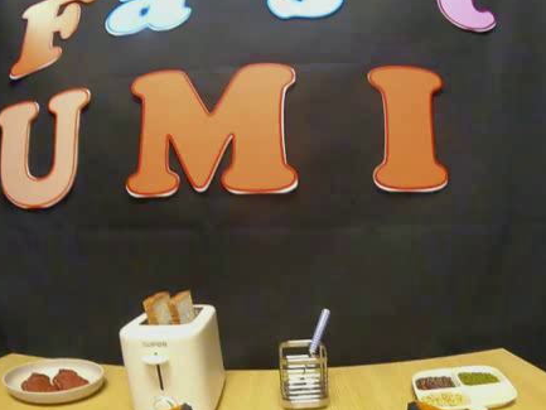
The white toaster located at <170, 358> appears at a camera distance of 48.2 centimetres.
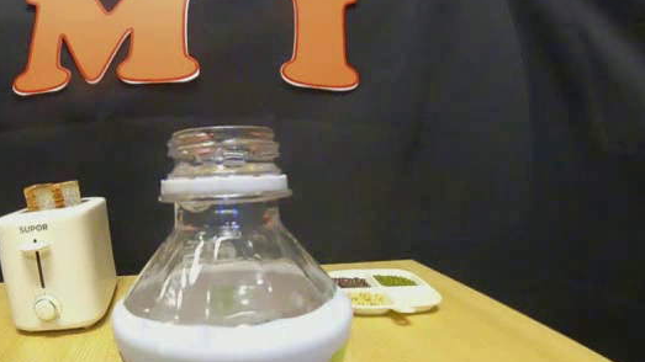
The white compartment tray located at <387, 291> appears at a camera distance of 50.8 centimetres.
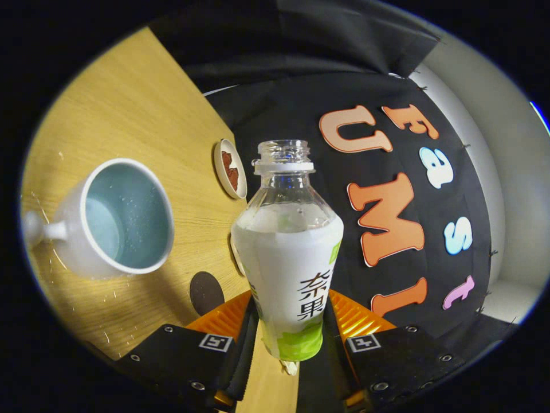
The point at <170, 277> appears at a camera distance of 20.9 centimetres.
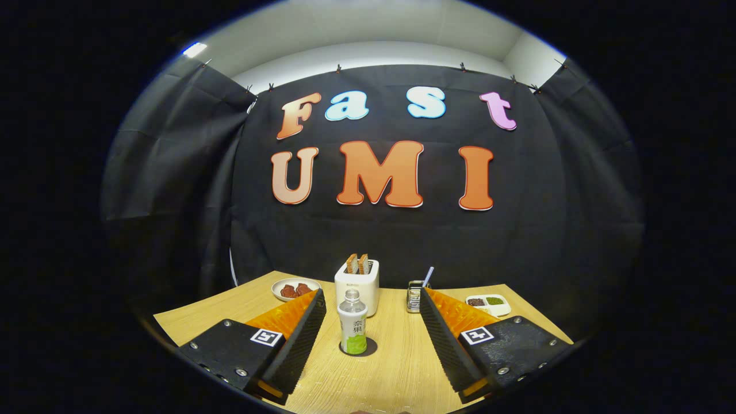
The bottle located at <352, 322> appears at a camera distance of 27.6 centimetres.
